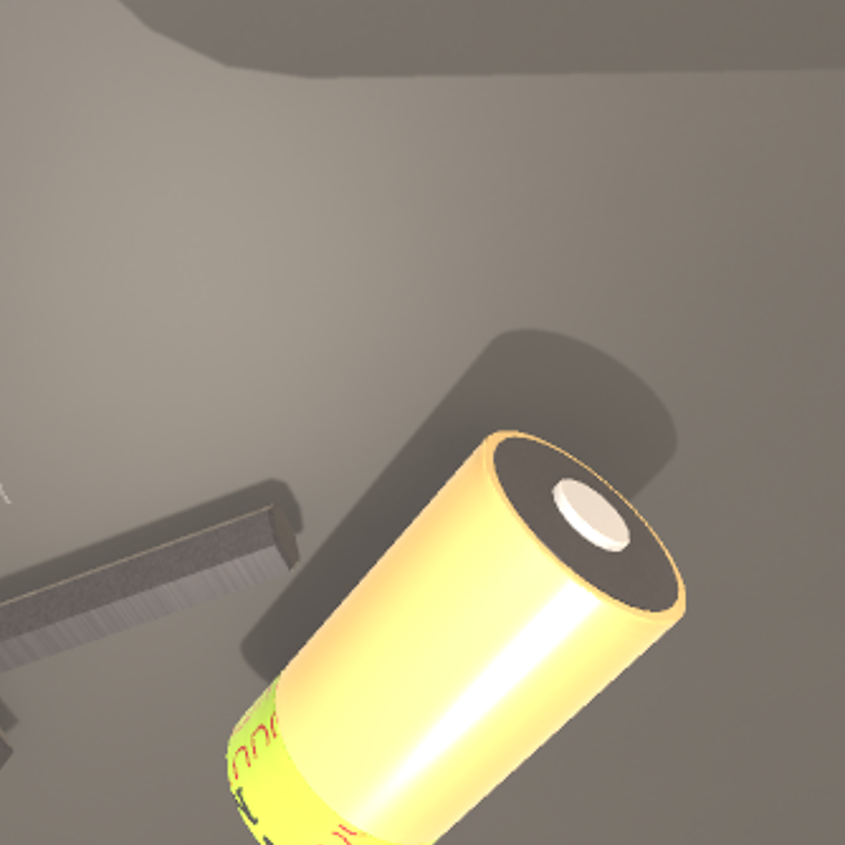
### how far sideways is the hex key at x=51, y=626 from the tool tip
[millimeters] Roughly is fine. Count left as positive.
+39

### how far sideways is the battery at x=451, y=664 from the tool tip
[millimeters] Roughly is fine. Use signs: + is left.
-5

### how far sideways is point x=575, y=507 from the tool tip
[millimeters] Roughly is fine. Count left as positive.
-17

### how far sideways is point x=330, y=39 from the tool tip
[millimeters] Roughly is fine. Positive means left.
+8

